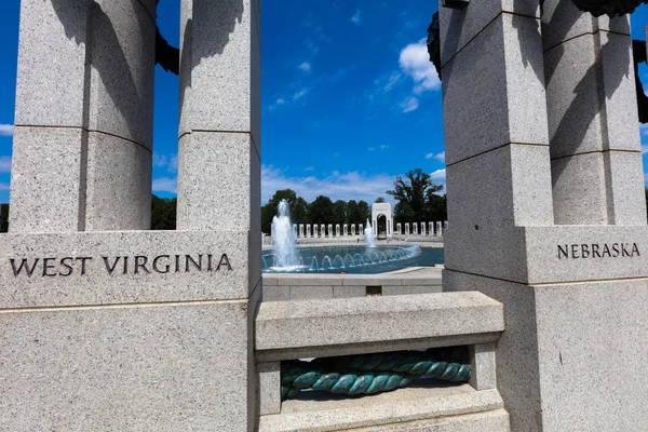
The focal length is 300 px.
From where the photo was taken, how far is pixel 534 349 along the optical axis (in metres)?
2.68

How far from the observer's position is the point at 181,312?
2.23 meters

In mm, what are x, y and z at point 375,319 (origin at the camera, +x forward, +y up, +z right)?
(2707, -918, 457)

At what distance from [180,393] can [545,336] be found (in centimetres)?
303

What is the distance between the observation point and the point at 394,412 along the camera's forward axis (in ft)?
8.72

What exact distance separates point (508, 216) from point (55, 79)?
405 cm

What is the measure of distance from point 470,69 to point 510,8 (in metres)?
0.64

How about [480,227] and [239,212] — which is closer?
[239,212]

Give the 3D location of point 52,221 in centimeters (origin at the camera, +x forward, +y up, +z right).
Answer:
(228, -4, -203)

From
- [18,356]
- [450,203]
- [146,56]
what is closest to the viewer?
[18,356]

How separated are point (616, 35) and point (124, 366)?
5539 millimetres

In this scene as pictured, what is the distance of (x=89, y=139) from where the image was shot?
247 cm

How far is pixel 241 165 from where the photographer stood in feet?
8.30

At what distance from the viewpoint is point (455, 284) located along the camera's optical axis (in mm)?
3760

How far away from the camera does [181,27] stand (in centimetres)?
282

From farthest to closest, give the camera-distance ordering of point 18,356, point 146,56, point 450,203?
point 450,203 → point 146,56 → point 18,356

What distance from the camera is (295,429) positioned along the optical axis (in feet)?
8.25

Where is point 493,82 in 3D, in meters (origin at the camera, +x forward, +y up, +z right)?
(3.15, 1.38, 1.75)

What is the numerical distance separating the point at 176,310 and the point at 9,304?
1088 mm

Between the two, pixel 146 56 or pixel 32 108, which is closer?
pixel 32 108

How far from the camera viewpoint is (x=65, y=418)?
2.09 m

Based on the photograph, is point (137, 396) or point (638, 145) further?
point (638, 145)

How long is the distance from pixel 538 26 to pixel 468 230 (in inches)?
86.5
